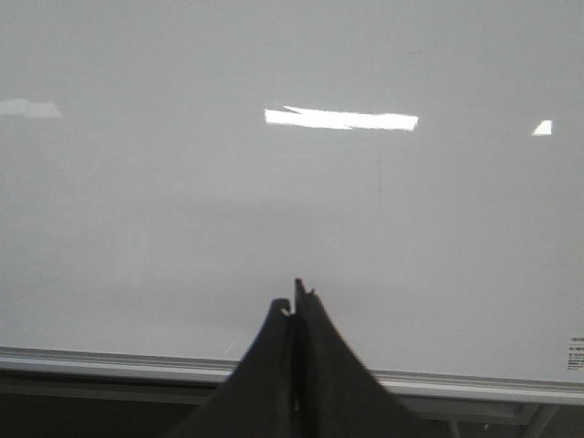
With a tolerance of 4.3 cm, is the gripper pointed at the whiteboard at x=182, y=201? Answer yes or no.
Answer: no
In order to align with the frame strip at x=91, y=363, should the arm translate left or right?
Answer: left
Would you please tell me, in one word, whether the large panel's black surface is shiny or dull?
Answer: White
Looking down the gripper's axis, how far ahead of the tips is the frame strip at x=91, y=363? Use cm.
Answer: 20.2
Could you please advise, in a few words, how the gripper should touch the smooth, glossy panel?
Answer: Gently, to avoid scratching it.
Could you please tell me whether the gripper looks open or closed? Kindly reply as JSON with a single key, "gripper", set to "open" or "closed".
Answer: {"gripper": "closed"}
